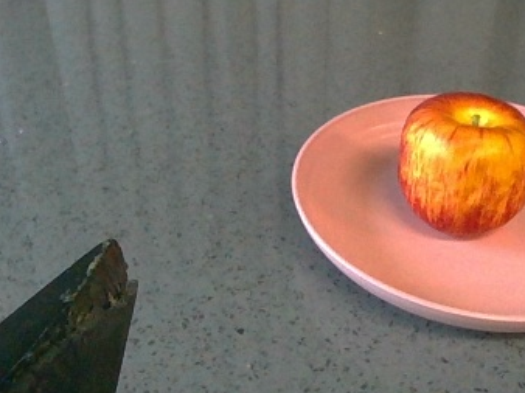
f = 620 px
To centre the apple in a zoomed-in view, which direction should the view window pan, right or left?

right

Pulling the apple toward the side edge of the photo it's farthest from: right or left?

left

